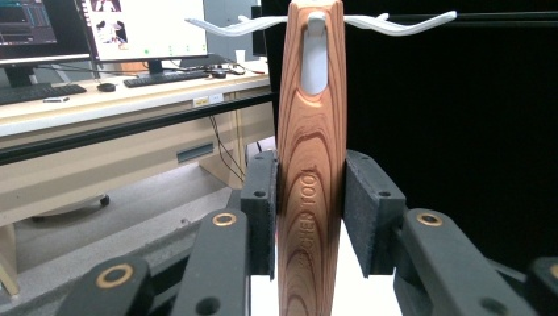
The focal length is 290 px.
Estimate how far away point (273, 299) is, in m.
0.456
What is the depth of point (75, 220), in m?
1.614
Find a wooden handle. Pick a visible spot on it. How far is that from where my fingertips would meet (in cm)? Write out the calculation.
Where the fingertips would meet: pixel (303, 177), depth ≈ 11.4 cm
Wooden handle: pixel (312, 115), depth ≈ 9.1 cm
Forward = object depth - fingertip depth = 9.1 - 11.4 = -2.3 cm
Right of the fingertips ≈ 0.1 cm
Down from the fingertips ≈ -2.1 cm
Straight-line distance = √(forward² + right² + down²) = √((-2.3)² + 0.1² + (-2.1)²) = 3.1 cm
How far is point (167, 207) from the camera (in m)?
1.722
